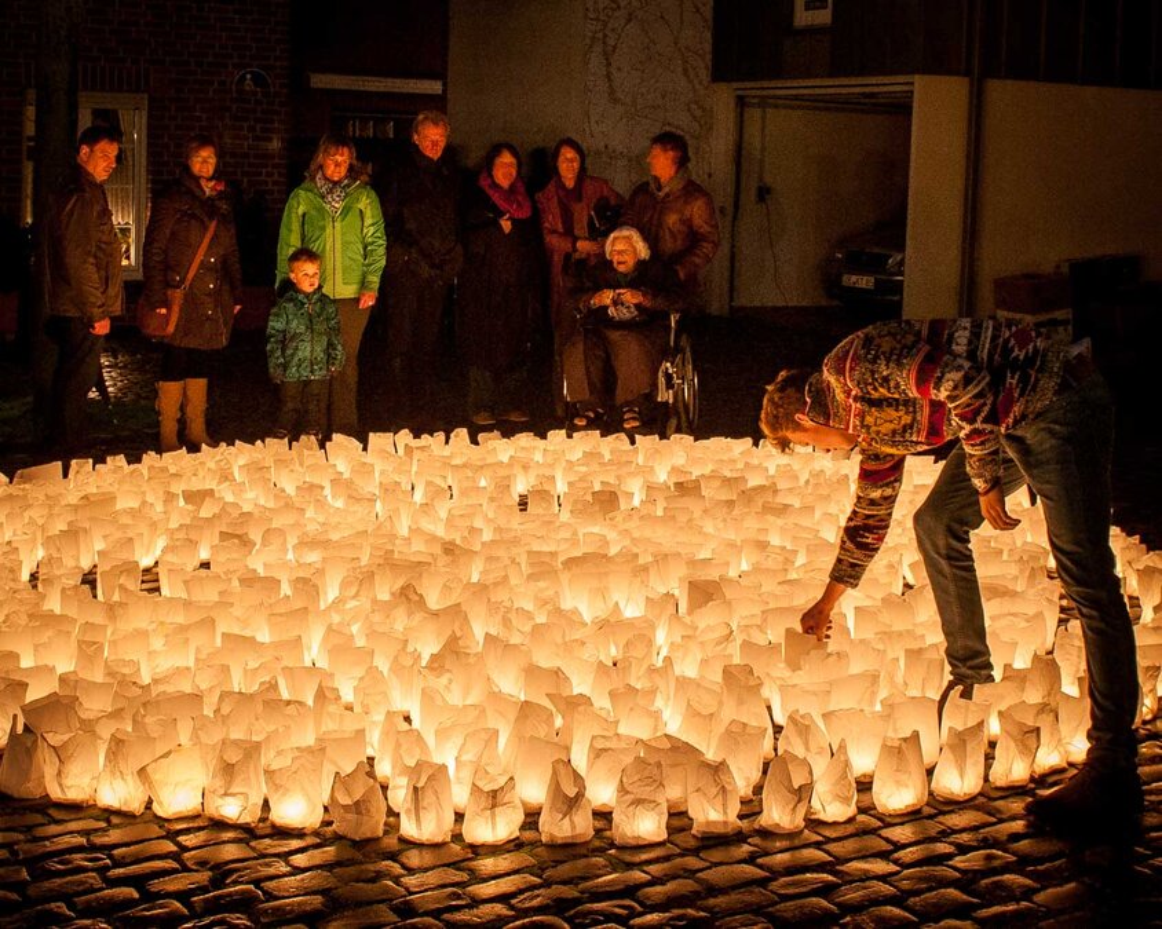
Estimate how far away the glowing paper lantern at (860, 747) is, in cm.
511.3
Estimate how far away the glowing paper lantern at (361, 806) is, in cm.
464.1
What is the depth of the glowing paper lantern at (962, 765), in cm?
497.7
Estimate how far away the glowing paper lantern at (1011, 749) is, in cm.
507.8
